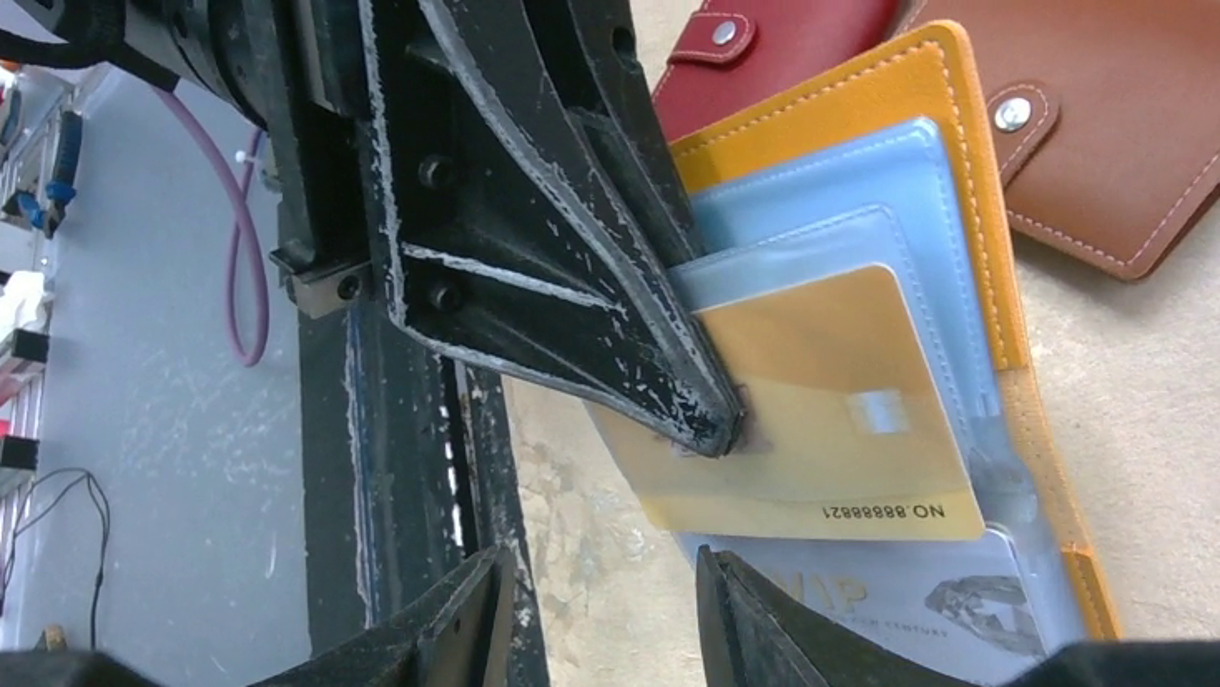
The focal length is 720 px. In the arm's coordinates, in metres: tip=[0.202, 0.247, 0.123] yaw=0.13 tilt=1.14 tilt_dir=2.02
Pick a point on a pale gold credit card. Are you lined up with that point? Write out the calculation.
Pale gold credit card: at (843, 466)
Going straight down, the gripper lands at: (801, 602)
Error right in the picture ≈ 0.046 m
Error up in the picture ≈ 0.021 m
Picture right, in the arm's axes = (cos(yaw), sin(yaw)) = (cos(0.13), sin(0.13)) = (0.992, 0.130)
Picture up, in the arm's axes = (-sin(yaw), cos(yaw)) = (-0.130, 0.992)
Move = error right * picture right + error up * picture up = 0.046 * (0.992, 0.130) + 0.021 * (-0.130, 0.992) = (0.043, 0.027) m
Target = tip + move = (0.202, 0.247) + (0.043, 0.027) = (0.245, 0.274) m
Distance to move = sqrt(0.043^2 + 0.027^2) = 0.051 m
Lined up (within 0.02 m)? 0.051 >= 0.02, so no
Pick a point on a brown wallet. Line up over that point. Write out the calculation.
Brown wallet: at (1142, 90)
Going straight down, the gripper lands at: (801, 602)
Error right in the picture ≈ 0.116 m
Error up in the picture ≈ 0.127 m
Picture right, in the arm's axes = (cos(yaw), sin(yaw)) = (cos(0.13), sin(0.13)) = (0.992, 0.130)
Picture up, in the arm's axes = (-sin(yaw), cos(yaw)) = (-0.130, 0.992)
Move = error right * picture right + error up * picture up = 0.116 * (0.992, 0.130) + 0.127 * (-0.130, 0.992) = (0.099, 0.141) m
Target = tip + move = (0.202, 0.247) + (0.099, 0.141) = (0.301, 0.388) m
Distance to move = sqrt(0.099^2 + 0.141^2) = 0.172 m
Lined up to begin with (within 0.02 m)? 0.172 >= 0.02, so no
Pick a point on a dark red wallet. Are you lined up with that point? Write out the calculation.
Dark red wallet: at (755, 45)
Going straight down, the gripper lands at: (801, 602)
Error right in the picture ≈ 0.012 m (as if seen from straight overhead; perspective puts the point's pixel left of the landing spot)
Error up in the picture ≈ 0.196 m
Picture right, in the arm's axes = (cos(yaw), sin(yaw)) = (cos(0.13), sin(0.13)) = (0.992, 0.130)
Picture up, in the arm's axes = (-sin(yaw), cos(yaw)) = (-0.130, 0.992)
Move = error right * picture right + error up * picture up = 0.012 * (0.992, 0.130) + 0.196 * (-0.130, 0.992) = (-0.014, 0.196) m
Target = tip + move = (0.202, 0.247) + (-0.014, 0.196) = (0.188, 0.443) m
Distance to move = sqrt((-0.014)^2 + 0.196^2) = 0.196 m
Lined up (within 0.02 m)? 0.196 >= 0.02, so no
